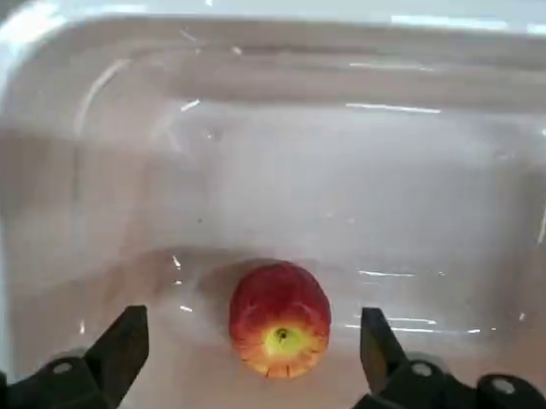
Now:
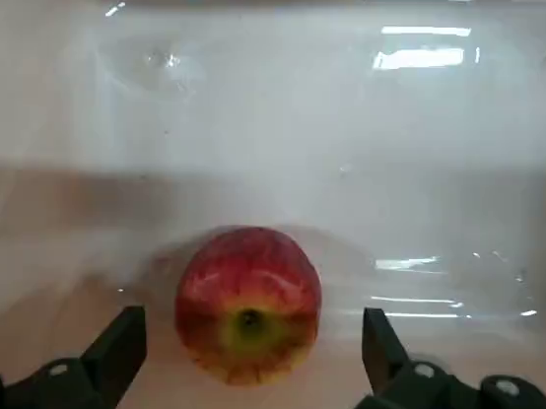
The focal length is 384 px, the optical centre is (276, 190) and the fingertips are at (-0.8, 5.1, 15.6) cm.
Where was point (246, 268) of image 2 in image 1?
[284, 300]
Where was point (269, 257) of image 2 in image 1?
[299, 292]
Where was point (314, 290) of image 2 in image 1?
[328, 313]
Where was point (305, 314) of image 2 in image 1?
[322, 332]
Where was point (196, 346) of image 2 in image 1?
[245, 351]
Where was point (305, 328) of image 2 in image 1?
[321, 341]
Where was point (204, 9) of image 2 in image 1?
[247, 104]
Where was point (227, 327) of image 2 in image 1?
[268, 339]
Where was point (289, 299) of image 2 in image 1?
[312, 321]
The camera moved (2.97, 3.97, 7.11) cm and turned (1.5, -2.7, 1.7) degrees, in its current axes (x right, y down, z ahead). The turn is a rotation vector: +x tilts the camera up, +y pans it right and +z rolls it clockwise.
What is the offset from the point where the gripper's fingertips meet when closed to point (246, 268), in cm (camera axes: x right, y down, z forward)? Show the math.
Match in image 1: (284, 300)
Lens distortion: small
Corrected for the turn = (284, 300) rotated by (-1.5, 2.7, -1.7) degrees = (306, 311)
Disparity in x = 306 − 246 = 60 px
Pixels from centre = 306 − 276 = 30 px
Depth = (focal length × move right − pixels from centre × move ahead) ÷ disparity = (384 × 2.97 − 30 × 7.11) ÷ 60 = (1140.48 − 213.3) ÷ 60 = 927.18 ÷ 60 = 15.5 cm
Right of the camera = (x − centre x) × depth ÷ focal length = (246 − 276) × 15.5 ÷ 384 = -1.2 cm
Down from the camera = (y − centre y) × depth ÷ focal length = (268 − 190) × 15.5 ÷ 384 = 3.1 cm
From the fingertips = (right, down, depth) − fingertips = (-1.2, 3.1, 15.5) − (-0.8, 5.1, 15.6) = (-0.4, -2.0, -0.1) cm
Between the fingers? no
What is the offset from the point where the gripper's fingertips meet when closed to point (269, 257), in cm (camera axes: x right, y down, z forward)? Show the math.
Match in image 1: (299, 292)
Lens distortion: small
Corrected for the turn = (299, 292) rotated by (-1.5, 2.7, -1.7) degrees = (321, 302)
Disparity in x = 321 − 269 = 52 px
Pixels from centre = 321 − 276 = 45 px
Depth = (focal length × move right − pixels from centre × move ahead) ÷ disparity = (384 × 2.97 − 45 × 7.11) ÷ 52 = (1140.48 − 319.95) ÷ 52 = 820.53 ÷ 52 = 15.8 cm
Right of the camera = (x − centre x) × depth ÷ focal length = (269 − 276) × 15.8 ÷ 384 = -0.3 cm
Down from the camera = (y − centre y) × depth ÷ focal length = (257 − 190) × 15.8 ÷ 384 = 2.8 cm
From the fingertips = (right, down, depth) − fingertips = (-0.3, 2.8, 15.8) − (-0.8, 5.1, 15.6) = (0.5, -2.3, 0.2) cm
Between the fingers? no
